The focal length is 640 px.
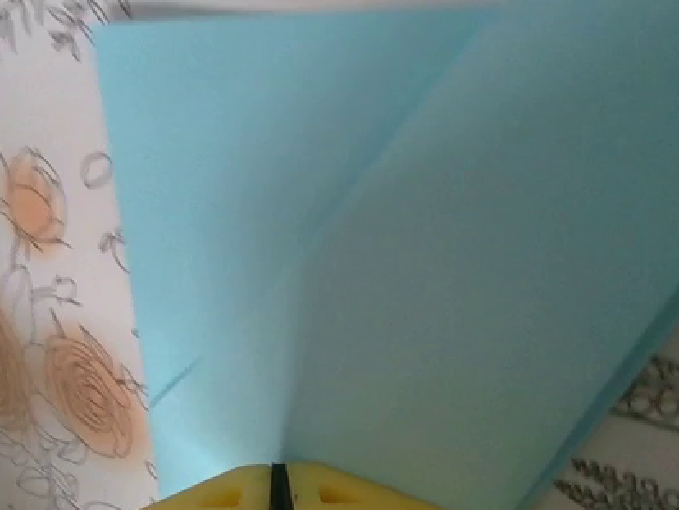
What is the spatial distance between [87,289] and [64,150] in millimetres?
25

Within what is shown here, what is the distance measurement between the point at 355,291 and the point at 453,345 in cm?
1.3

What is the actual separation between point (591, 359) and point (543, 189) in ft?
0.057

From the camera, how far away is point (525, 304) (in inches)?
2.59

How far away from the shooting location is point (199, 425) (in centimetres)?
10.3

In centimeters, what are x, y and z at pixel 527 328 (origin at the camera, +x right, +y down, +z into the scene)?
(1.9, 0.7, 6.6)

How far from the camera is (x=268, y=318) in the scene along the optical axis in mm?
86

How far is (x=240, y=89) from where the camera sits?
0.249 feet

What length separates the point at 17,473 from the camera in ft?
0.504

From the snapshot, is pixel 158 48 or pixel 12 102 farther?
pixel 12 102

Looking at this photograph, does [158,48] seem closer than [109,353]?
Yes

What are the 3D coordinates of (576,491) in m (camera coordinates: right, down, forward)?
(0.025, 0.025, 0.070)

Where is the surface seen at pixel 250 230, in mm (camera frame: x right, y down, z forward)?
(-12, -3, 83)

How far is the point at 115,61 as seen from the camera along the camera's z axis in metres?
0.086

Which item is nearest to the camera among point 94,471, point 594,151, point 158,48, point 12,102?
point 594,151

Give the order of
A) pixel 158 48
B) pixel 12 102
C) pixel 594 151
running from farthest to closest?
pixel 12 102 > pixel 158 48 > pixel 594 151

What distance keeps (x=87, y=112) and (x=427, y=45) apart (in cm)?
5.6

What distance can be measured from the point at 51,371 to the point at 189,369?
4.4 centimetres

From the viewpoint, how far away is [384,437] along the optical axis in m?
0.082

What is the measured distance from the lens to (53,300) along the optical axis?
116mm

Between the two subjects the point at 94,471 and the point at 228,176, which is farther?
the point at 94,471

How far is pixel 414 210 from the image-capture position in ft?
0.226
